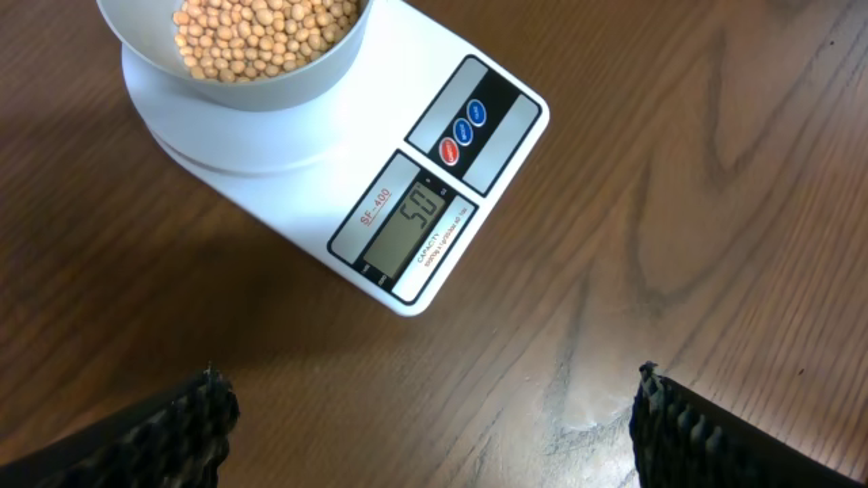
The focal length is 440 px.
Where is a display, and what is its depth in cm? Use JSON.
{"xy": [414, 217], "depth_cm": 23.7}
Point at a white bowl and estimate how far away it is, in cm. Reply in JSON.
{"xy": [143, 26], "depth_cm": 18.9}
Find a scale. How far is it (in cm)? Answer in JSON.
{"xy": [372, 170], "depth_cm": 23.6}
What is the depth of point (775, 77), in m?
0.295
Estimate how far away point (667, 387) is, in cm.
9.0
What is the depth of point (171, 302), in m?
0.234
